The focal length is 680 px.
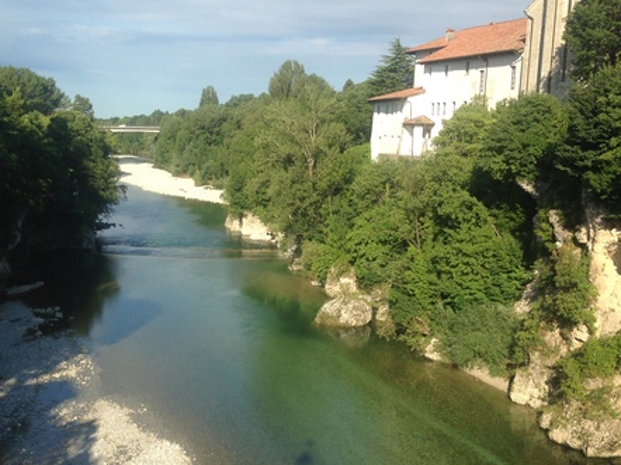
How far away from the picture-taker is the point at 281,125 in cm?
4489

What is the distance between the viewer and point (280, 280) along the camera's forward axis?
42.2m

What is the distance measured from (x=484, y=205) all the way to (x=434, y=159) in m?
3.85

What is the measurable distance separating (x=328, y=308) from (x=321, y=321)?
724mm

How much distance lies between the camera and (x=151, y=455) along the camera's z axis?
60.3 ft

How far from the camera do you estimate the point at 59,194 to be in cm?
4718

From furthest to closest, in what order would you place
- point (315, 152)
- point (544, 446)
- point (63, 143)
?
point (63, 143), point (315, 152), point (544, 446)

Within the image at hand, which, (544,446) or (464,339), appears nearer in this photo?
(544,446)

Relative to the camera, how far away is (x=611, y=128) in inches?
747

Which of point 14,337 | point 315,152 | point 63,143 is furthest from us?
point 63,143

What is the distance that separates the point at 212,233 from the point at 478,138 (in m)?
32.8

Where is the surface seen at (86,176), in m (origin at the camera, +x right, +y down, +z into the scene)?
(-18.03, -4.52, 54.27)

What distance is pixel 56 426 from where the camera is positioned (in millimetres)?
20104

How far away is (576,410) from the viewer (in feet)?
65.0

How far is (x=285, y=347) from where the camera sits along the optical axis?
28.8m

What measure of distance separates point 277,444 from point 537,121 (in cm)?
1370

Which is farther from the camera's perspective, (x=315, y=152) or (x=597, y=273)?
(x=315, y=152)

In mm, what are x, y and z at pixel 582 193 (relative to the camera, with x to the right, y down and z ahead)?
(8274, -1181, 21407)

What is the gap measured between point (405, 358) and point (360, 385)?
3798 mm

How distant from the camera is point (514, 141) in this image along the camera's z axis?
935 inches

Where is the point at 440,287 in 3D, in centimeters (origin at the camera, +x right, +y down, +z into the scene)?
(539, 229, 2866)

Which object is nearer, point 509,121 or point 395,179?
point 509,121

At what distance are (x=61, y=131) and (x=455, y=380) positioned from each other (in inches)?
1572
